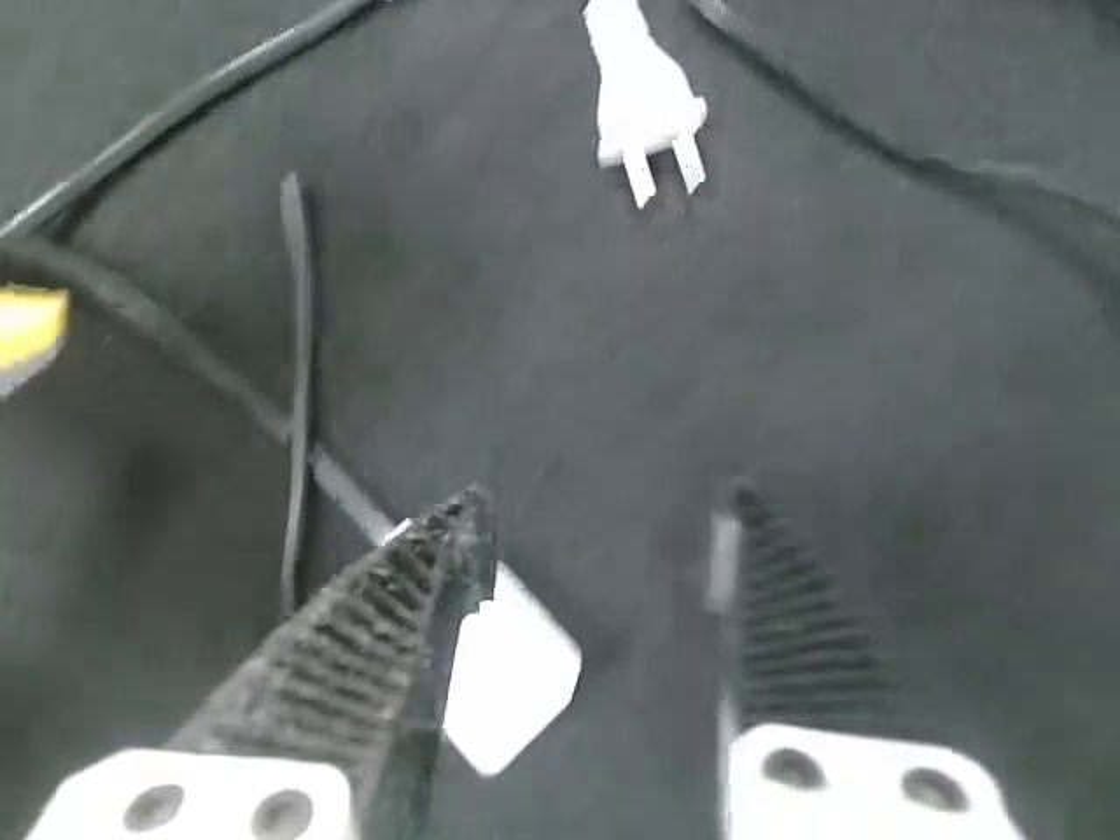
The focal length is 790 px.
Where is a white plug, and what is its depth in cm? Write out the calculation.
Pixel: (651, 112)
Endpoints: (599, 105), (695, 96)
Size in pixels = sqrt((695 - 599)**2 + (105 - 96)**2) = 96 px
Physical size ~ 2.4 cm
Depth = focal length * physical size / size in pixels = 790 * 2.4 / 96 = 19.8 cm
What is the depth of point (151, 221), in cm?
19.8
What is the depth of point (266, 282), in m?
0.20
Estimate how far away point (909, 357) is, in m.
0.20
